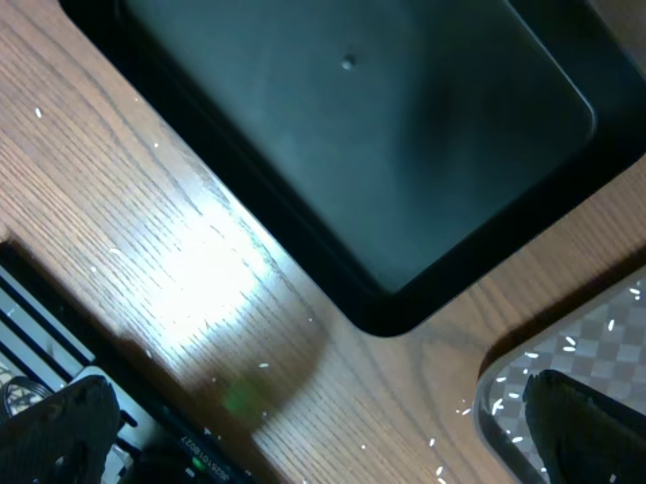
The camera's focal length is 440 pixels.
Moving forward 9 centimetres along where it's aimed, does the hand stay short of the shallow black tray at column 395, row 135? yep
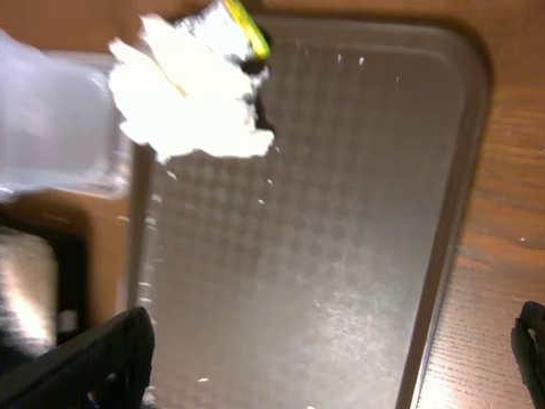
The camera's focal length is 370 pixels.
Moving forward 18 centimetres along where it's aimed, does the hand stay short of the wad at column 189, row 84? yep
